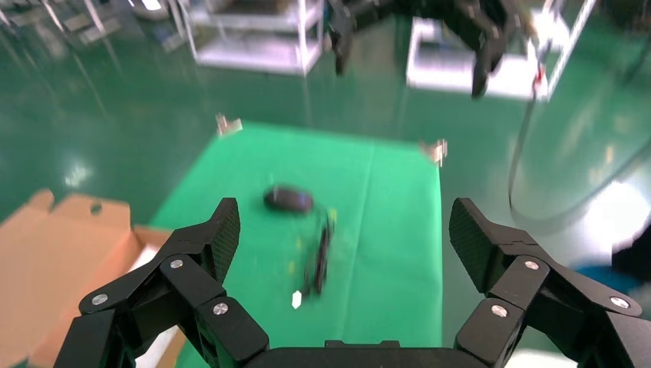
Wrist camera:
What's the z-distance of the mouse at pixel 289,199 from the camera, in millimeters? -> 670mm
Could you estimate how far the spot at 563,281 is from the camera, in millimeters? -> 100mm
depth of the spot at 119,238
Answer in millimeters. -> 581mm
